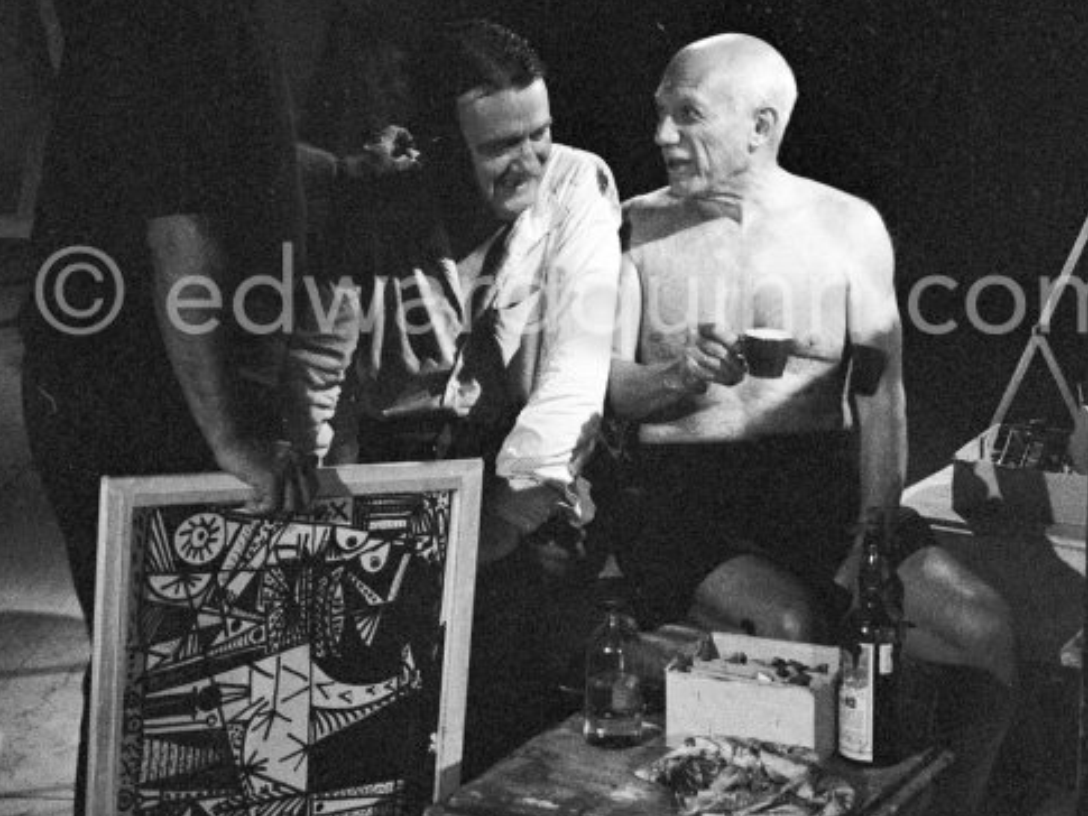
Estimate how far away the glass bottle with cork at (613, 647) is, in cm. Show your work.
Endpoints: (614, 571), (613, 747)
Physical size ≈ 34.7 cm
Apparent size = √((614 − 613)² + (747 − 571)²) = 176 px
Focal length ≈ 1910 px
Distance from the camera = focal length × physical size / apparent size = 1910 × 34.7 / 176 = 376.6 cm
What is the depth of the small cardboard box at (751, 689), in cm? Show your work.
Endpoints: (664, 682), (837, 703)
Physical size ≈ 32.8 cm
Apparent size = √((837 − 664)² + (703 − 682)²) = 174 px
Distance from the camera = focal length × physical size / apparent size = 1910 × 32.8 / 174 = 360.0 cm
